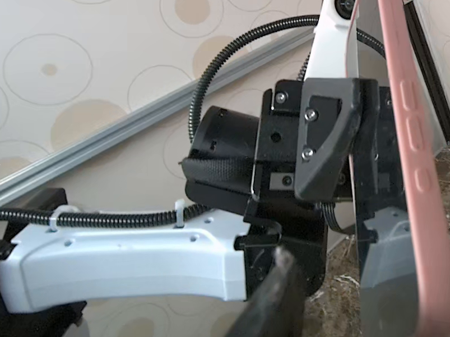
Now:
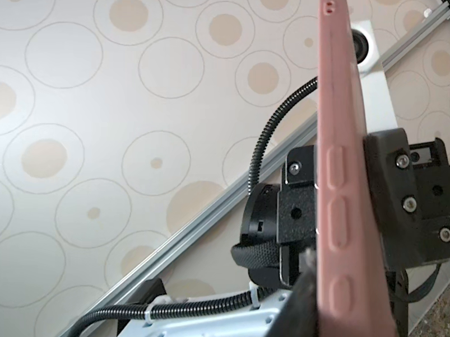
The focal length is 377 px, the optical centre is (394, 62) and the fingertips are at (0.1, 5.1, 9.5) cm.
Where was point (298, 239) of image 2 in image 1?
[274, 160]
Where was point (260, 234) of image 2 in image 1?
[212, 152]
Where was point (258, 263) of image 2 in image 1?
[217, 177]
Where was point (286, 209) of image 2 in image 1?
[266, 131]
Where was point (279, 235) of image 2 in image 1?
[257, 153]
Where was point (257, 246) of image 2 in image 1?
[217, 161]
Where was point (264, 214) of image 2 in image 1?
[218, 135]
